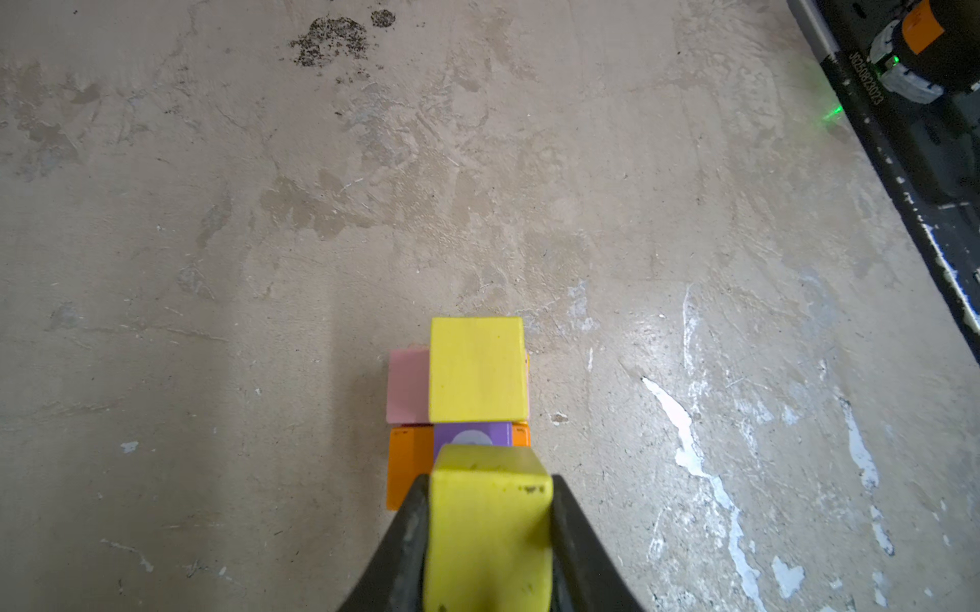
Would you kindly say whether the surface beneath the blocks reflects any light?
Yes, it has a soft sheen.

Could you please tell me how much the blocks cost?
I'm afraid the photo doesn't show what the blocks cost, so I can't tell.

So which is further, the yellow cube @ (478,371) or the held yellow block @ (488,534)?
the yellow cube

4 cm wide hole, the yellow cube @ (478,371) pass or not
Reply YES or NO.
YES

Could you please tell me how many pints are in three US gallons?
24 US pints.

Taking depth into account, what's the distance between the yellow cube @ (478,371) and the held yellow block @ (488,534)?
3.9 cm

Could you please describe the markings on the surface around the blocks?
It is mottled and worn, with scuffs, pale streaks and a patch of dark speckles near the top.

